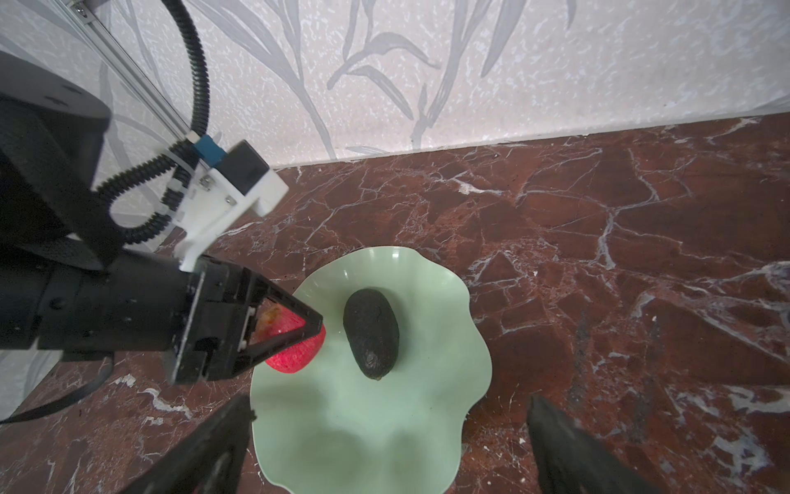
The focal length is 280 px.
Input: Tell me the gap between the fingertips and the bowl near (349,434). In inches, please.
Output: 8.4 in
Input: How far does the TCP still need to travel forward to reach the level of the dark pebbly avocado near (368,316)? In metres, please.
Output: 0.163 m
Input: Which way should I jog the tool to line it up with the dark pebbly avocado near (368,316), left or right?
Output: left
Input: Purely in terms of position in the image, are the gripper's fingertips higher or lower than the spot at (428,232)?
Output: lower
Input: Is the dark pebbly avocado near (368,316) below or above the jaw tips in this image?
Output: above
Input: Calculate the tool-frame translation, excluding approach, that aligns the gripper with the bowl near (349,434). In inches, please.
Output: left: 1.2 in; down: 7.3 in
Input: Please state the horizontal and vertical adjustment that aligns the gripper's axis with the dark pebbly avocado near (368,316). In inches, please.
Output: left: 0.5 in; down: 3.9 in
